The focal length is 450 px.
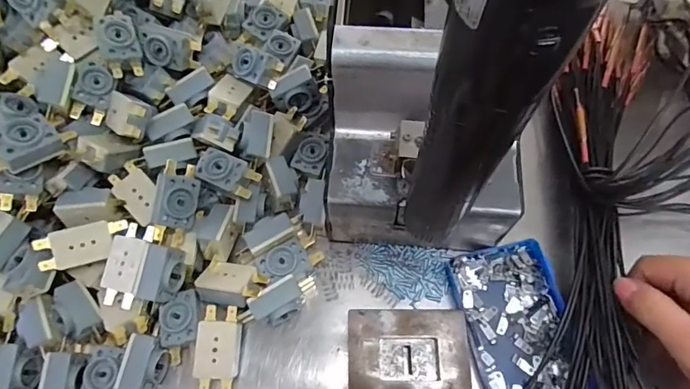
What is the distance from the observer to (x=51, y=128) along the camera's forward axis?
0.314 metres

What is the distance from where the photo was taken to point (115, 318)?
11.85 inches

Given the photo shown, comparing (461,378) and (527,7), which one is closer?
(527,7)

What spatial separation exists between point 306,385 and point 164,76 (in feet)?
0.856

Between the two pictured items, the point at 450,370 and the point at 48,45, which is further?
the point at 48,45

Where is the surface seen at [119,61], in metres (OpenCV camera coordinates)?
(-0.171, -0.100, 0.341)

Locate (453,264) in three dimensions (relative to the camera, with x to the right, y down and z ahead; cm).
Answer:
(8.1, 5.3, 33.3)

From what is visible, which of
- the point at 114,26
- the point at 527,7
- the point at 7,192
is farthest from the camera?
the point at 114,26

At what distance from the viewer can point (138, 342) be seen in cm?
29.4

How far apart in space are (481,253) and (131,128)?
0.897 feet

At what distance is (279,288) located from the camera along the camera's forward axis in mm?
311

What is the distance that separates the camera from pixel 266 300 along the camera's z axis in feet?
1.009

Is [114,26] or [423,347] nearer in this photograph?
[423,347]

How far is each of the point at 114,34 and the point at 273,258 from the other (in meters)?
0.207

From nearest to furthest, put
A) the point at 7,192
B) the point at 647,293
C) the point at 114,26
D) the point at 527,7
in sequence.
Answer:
the point at 527,7 → the point at 647,293 → the point at 7,192 → the point at 114,26

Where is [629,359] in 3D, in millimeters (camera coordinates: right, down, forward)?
(181, 105, 285)

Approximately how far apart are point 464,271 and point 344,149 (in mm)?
129

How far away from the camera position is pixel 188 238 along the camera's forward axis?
1.088 feet

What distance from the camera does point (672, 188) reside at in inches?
12.25

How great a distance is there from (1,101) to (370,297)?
0.304m

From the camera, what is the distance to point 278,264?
1.071 ft

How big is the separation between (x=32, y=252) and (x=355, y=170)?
0.754 ft

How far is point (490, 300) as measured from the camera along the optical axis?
1.068 feet
